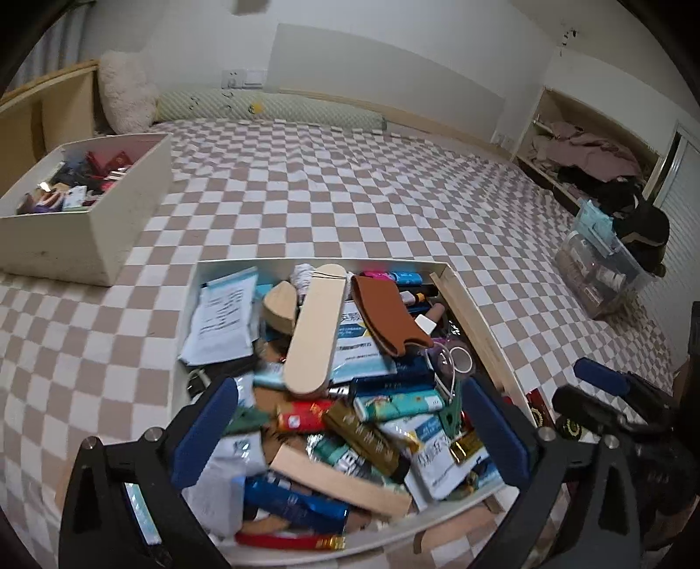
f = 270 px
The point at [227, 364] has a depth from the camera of 0.19 m.
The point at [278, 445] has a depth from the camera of 0.16 m.
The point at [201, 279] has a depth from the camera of 0.25 m.
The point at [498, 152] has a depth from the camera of 1.19 m.
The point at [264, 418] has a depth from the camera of 0.16 m.
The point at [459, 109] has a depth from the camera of 0.98 m.
